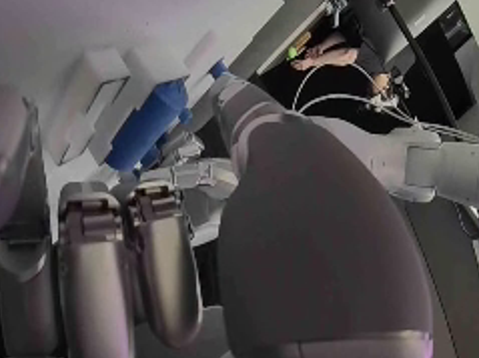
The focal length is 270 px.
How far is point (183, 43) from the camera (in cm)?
17.5
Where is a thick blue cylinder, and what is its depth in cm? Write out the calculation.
Pixel: (167, 101)
Edges: (133, 112), (160, 135)
Apparent span = √((160 − 133)² + (135 − 112)²) = 35 px
Real span ≈ 1.9 cm
Depth = focal length × real span ÷ apparent span = 270 × 1.9 ÷ 35 = 14.7 cm
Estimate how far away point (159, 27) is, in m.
0.134
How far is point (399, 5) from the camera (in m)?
1.110
